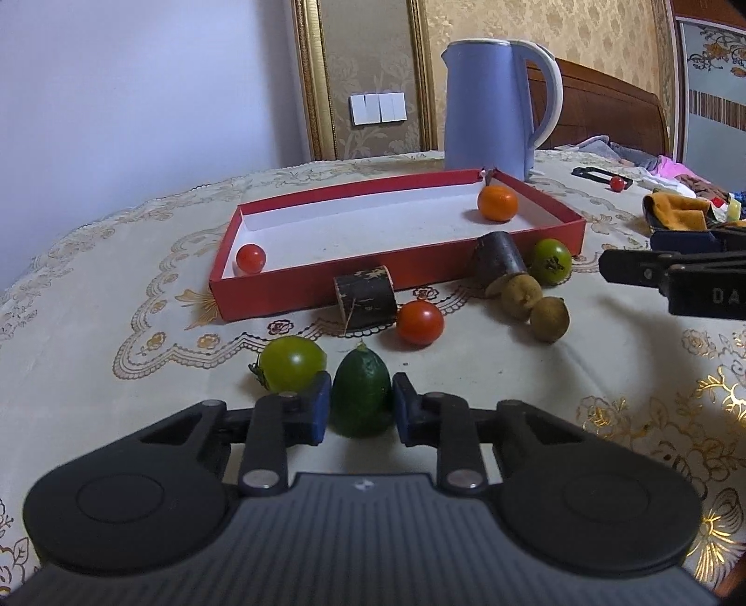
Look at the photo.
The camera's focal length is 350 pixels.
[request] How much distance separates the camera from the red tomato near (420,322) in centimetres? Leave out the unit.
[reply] 19.5
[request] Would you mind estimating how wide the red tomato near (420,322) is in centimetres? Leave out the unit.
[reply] 2.8
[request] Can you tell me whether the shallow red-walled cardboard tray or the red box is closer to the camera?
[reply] shallow red-walled cardboard tray
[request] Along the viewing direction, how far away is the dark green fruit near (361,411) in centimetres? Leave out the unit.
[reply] 14.0
